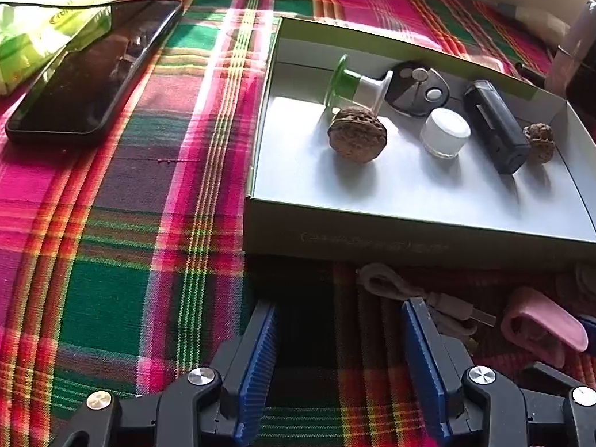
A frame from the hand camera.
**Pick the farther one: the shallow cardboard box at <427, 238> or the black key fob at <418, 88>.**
the black key fob

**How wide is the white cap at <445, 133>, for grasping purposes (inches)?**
approx. 1 inch

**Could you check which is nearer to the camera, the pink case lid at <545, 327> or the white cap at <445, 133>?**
the pink case lid

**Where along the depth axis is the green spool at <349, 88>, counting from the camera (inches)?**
approx. 7 inches

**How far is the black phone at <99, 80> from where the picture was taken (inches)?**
approx. 7 inches

